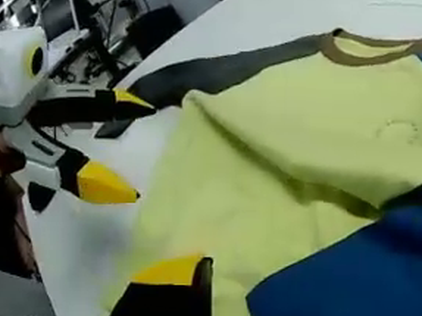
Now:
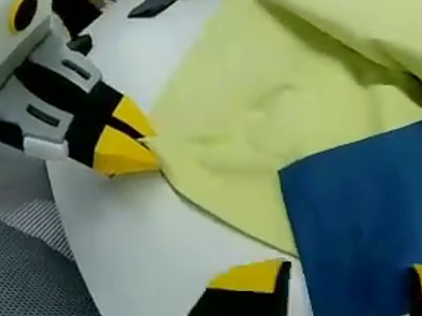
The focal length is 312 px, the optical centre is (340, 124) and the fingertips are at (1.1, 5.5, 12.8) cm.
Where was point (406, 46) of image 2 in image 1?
[331, 166]
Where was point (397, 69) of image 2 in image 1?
[328, 185]
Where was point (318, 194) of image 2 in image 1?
[282, 310]
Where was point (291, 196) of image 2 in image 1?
out of view
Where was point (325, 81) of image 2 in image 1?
[269, 201]
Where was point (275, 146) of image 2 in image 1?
[237, 272]
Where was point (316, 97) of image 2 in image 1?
[265, 219]
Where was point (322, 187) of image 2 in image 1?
[284, 303]
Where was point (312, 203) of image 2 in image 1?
out of view
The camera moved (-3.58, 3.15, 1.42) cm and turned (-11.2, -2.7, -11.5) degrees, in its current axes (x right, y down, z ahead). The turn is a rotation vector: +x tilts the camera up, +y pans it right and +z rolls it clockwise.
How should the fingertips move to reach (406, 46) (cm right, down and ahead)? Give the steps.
Match in image 1: (331, 166)
Lens distortion: small
Without the rotation = (331, 166) rotated by (11.2, 2.7, 11.5) degrees = (344, 104)
Parallax in x = 344 - 406 = -62 px
Pixels from centre = 344 - 340 = 4 px
Depth = (focal length × move right - pixels from centre × move ahead) / parallax = (312 × (-3.58) - 4 × 1.42) / (-62) = (-1116.96 - 5.68) / (-62) = -1122.64 / (-62) = 18.1 cm
Right of the camera ≈ 4.0 cm
Down from the camera ≈ -4.7 cm
Offset = (right, down, depth) - fingertips = (4.0, -4.7, 18.1) - (1.1, 5.5, 12.8) = (2.9, -10.2, 5.3) cm
Would the fingertips close on that exact spot? no
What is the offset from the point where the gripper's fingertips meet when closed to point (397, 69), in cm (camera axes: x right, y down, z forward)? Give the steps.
Match in image 1: (328, 185)
Lens distortion: small
Without the rotation = (328, 185) rotated by (11.2, 2.7, 11.5) degrees = (337, 122)
Parallax in x = 337 - 397 = -60 px
Pixels from centre = 337 - 340 = -3 px
Depth = (focal length × move right - pixels from centre × move ahead) / parallax = (312 × (-3.58) - (-3) × 1.42) / (-60) = (-1116.96 - (-4.26)) / (-60) = -1112.7 / (-60) = 18.5 cm
Right of the camera = (x - centre x) × depth / focal length = (397 - 340) × 18.5 / 312 = 3.4 cm
Down from the camera = (y - centre y) × depth / focal length = (69 - 124) × 18.5 / 312 = -3.3 cm
Offset = (right, down, depth) - fingertips = (3.4, -3.3, 18.5) - (1.1, 5.5, 12.8) = (2.3, -8.8, 5.7) cm
Would the fingertips close on that exact spot? no
